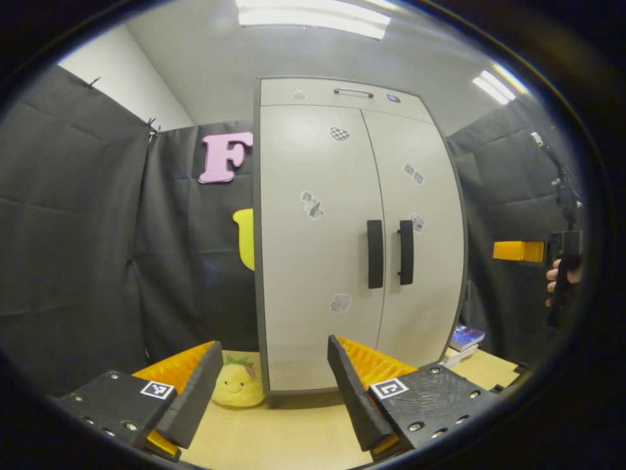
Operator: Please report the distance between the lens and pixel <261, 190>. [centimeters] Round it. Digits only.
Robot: 41
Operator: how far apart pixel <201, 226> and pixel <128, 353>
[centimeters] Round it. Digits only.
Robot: 82
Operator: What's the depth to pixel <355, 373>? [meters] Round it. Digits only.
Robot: 0.09
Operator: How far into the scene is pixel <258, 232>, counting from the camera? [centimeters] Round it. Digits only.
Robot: 41
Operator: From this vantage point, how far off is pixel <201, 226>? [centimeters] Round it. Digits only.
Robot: 90
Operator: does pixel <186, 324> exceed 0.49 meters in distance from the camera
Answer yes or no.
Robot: yes
